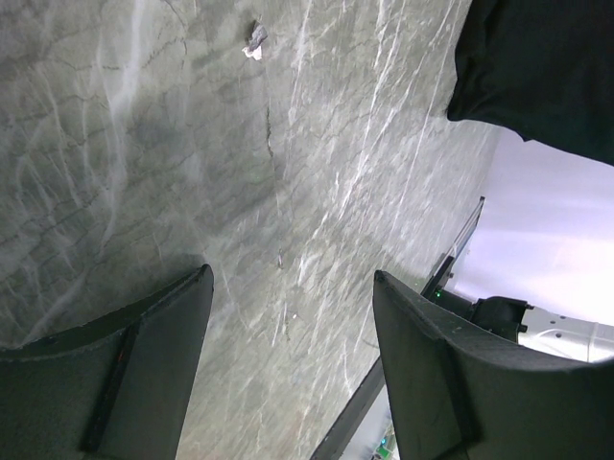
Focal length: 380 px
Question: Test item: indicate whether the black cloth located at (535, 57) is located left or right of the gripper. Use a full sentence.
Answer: With the gripper as reference, the black cloth located at (535, 57) sits to the right.

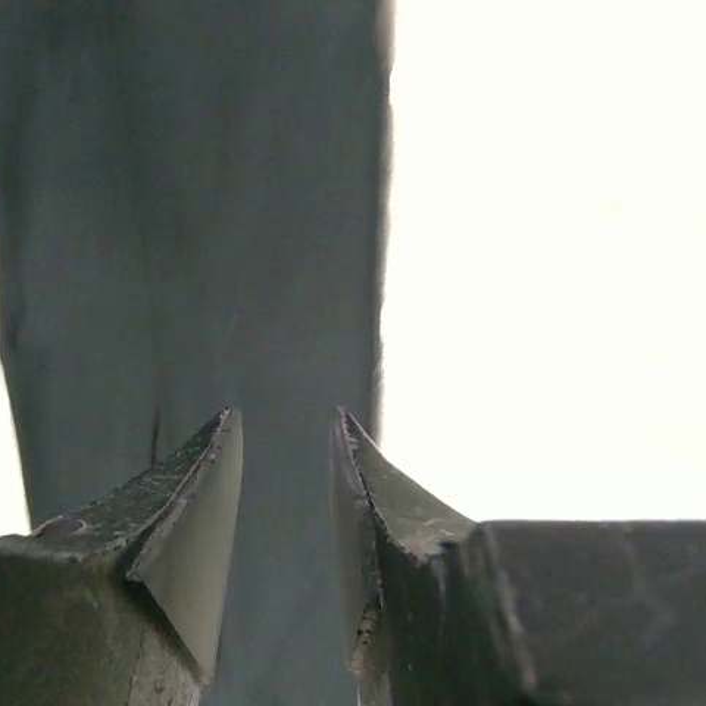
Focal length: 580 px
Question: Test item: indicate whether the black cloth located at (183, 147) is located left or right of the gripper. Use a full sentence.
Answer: With the gripper as reference, the black cloth located at (183, 147) sits to the left.

